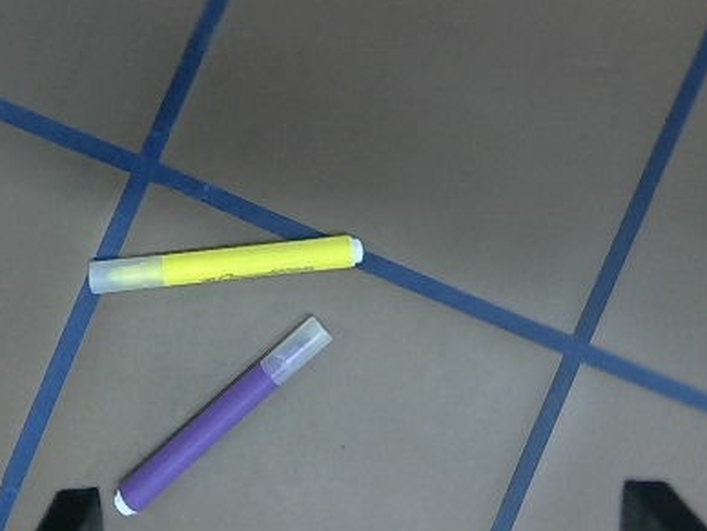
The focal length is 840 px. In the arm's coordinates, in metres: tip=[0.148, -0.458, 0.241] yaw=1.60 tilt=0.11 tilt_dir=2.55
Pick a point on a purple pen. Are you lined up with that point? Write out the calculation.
Purple pen: pixel (308, 338)
Where the gripper would land: (283, 315)
Error right in the image ≈ 0.012 m
Error up in the image ≈ -0.011 m
Image right, in the arm's axes = (cos(yaw), sin(yaw)) = (cos(1.60), sin(1.60)) = (-0.029, 1.000)
Image up, in the arm's axes = (-sin(yaw), cos(yaw)) = (-1.000, -0.029)
Move = error right * image right + error up * image up = 0.012 * (-0.029, 1.000) + (-0.011) * (-1.000, -0.029) = (0.011, 0.012) m
Target = tip + move = (0.148, -0.458) + (0.011, 0.012) = (0.159, -0.446) m
Length of the move = sqrt(0.011^2 + 0.012^2) = 0.016 m
Lined up (within 0.02 m)? 0.016 < 0.02, so yes
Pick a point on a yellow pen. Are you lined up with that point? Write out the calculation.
Yellow pen: pixel (328, 252)
Where the gripper would land: (283, 315)
Error right in the image ≈ 0.021 m
Error up in the image ≈ 0.029 m
Image right, in the arm's axes = (cos(yaw), sin(yaw)) = (cos(1.60), sin(1.60)) = (-0.029, 1.000)
Image up, in the arm's axes = (-sin(yaw), cos(yaw)) = (-1.000, -0.029)
Move = error right * image right + error up * image up = 0.021 * (-0.029, 1.000) + 0.029 * (-1.000, -0.029) = (-0.030, 0.020) m
Target = tip + move = (0.148, -0.458) + (-0.030, 0.020) = (0.118, -0.438) m
Length of the move = sqrt((-0.030)^2 + 0.020^2) = 0.036 m
Lined up (within 0.02 m)? 0.036 >= 0.02, so no
